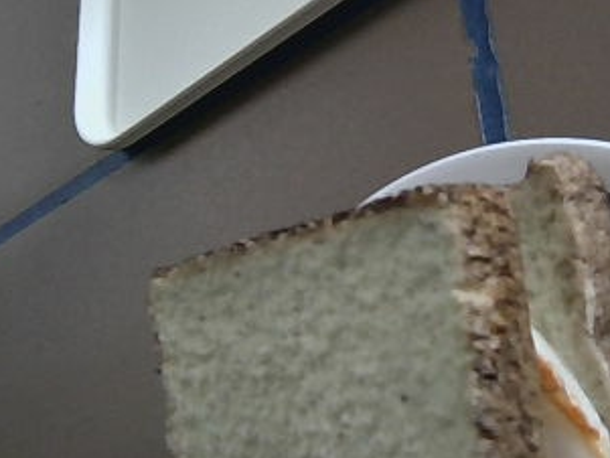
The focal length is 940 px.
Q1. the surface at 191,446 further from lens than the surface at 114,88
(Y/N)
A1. N

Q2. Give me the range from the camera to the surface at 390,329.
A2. About 160 mm

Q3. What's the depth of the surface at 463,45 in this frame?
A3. About 290 mm

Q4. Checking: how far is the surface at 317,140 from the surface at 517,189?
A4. About 132 mm

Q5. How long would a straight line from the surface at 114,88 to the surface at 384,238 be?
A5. About 301 mm

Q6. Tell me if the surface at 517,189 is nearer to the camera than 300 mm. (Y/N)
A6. Y

